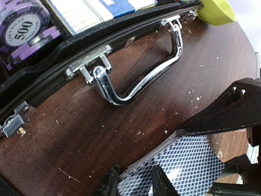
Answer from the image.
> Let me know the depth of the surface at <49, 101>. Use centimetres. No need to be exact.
9 centimetres
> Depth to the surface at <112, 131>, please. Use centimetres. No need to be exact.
10 centimetres
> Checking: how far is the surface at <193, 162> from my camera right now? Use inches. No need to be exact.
4 inches
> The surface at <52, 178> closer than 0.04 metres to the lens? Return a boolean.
False
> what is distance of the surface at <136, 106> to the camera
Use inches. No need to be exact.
4 inches
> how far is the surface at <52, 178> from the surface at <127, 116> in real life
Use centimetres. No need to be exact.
8 centimetres
